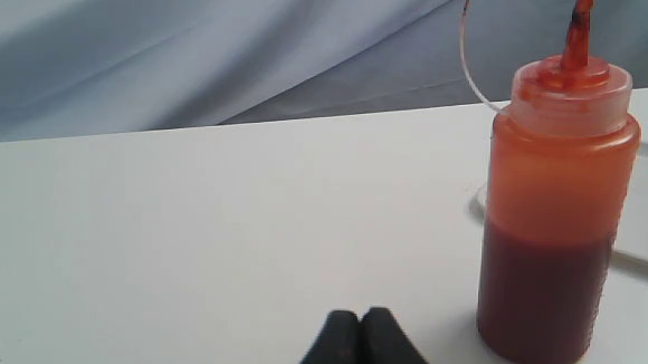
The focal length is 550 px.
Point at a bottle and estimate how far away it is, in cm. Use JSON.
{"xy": [567, 136], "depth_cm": 26.7}
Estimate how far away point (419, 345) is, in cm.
36.7
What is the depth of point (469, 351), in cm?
36.0
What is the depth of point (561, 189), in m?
0.275
